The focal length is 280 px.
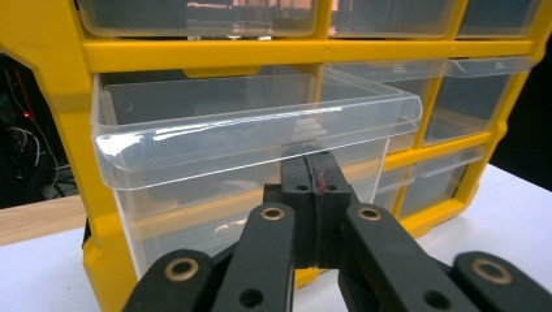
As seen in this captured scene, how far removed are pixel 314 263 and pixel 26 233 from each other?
0.377 meters

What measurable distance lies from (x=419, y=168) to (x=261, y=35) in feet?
0.672

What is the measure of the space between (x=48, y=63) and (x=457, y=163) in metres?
0.340

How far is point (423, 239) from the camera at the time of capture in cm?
33.1

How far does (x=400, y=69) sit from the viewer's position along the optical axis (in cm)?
19.5

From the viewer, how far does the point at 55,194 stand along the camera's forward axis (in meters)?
1.558

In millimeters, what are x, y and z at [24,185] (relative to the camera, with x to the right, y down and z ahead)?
(-1281, 147, 1424)

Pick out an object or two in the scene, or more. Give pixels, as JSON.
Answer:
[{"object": "clear drawer", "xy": [254, 139]}]

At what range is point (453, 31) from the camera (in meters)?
0.211

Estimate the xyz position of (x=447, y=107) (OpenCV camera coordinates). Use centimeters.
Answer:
(15.6, -4.5, 25.6)

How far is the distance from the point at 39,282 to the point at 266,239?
0.992 feet

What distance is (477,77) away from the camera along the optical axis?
255mm

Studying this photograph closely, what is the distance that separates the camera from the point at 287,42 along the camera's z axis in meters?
0.150

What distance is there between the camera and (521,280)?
0.053m

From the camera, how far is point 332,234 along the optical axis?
86 millimetres

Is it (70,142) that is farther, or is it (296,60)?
(296,60)

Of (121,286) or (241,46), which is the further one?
(121,286)

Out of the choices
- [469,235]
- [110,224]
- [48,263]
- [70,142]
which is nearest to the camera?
[70,142]
